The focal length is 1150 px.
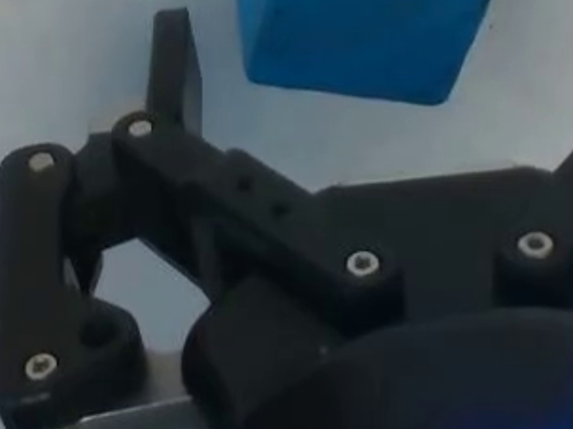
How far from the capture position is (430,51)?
260 millimetres

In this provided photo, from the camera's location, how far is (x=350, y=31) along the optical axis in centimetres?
25.3

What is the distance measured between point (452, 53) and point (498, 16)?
0.063 metres

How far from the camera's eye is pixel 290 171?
13.87 inches

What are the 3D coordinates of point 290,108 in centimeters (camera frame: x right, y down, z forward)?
(0.1, -3.1, 33.4)

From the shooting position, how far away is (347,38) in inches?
10.02

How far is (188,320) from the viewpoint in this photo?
399mm

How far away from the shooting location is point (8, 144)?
1.093 feet

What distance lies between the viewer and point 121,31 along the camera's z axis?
30.8 centimetres

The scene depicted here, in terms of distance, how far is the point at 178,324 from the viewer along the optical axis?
0.400 metres

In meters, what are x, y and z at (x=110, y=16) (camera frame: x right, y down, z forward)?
(-0.047, -0.053, 0.305)

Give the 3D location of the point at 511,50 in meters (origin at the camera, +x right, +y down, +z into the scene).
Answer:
(0.064, -0.047, 0.327)

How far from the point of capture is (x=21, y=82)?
12.50 inches

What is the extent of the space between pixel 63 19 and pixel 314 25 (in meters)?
0.086
